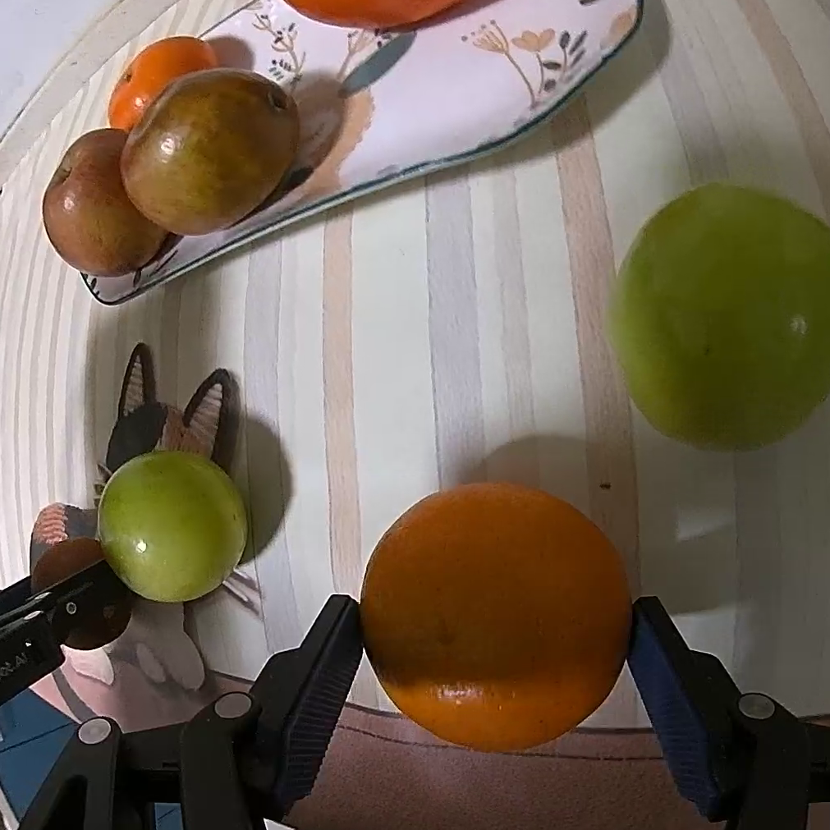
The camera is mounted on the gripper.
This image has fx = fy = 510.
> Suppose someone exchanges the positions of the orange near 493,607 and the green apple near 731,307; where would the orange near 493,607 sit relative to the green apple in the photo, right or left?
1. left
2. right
2
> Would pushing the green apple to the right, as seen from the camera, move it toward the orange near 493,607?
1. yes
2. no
2
